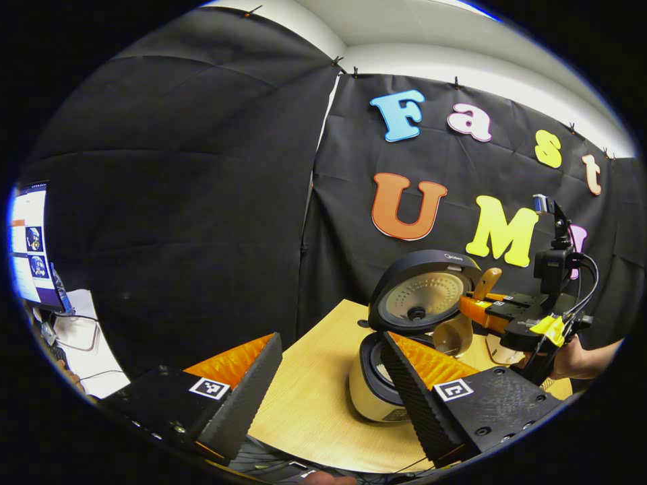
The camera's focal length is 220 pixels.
Of the surface at (292, 254) and the surface at (228, 247), the camera is closer to the surface at (228, 247).
A straight line from the surface at (374, 119) to the surface at (191, 181) would be 84.4 cm long.
Seen from the camera, the surface at (374, 119) lies at a depth of 85.0 cm.
